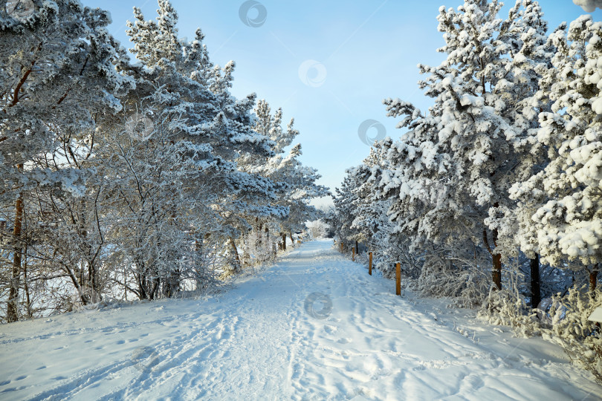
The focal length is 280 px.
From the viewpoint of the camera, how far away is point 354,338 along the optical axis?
5.21m

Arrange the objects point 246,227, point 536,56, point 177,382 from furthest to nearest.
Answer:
1. point 246,227
2. point 536,56
3. point 177,382

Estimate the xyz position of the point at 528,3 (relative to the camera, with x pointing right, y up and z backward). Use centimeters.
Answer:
(590, 513, -723)

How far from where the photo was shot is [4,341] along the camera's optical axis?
4414 millimetres

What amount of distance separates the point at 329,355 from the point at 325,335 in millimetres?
976

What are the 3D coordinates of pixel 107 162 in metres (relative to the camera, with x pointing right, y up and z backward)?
(-4.95, 0.98, -7.11)

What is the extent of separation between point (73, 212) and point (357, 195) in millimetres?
19478

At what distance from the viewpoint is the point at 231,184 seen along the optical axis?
39.2ft

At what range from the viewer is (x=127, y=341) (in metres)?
4.61

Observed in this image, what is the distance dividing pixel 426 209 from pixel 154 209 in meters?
7.59

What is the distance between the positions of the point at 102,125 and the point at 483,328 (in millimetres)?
12318

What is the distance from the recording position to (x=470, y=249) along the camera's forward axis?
350 inches

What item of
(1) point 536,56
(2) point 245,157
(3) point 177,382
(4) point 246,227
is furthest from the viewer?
(2) point 245,157

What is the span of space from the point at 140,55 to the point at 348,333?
13.7 meters

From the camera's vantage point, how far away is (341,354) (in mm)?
4500

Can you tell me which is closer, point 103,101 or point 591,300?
point 591,300

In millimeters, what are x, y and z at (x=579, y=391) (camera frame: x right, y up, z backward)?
(3285, -2259, -3281)

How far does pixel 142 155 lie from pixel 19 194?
10.8 ft

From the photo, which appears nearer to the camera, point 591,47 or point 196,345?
point 591,47

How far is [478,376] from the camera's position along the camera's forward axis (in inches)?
142

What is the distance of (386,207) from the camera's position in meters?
16.2

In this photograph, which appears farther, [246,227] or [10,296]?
[246,227]

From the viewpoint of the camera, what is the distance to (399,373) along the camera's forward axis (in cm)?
371
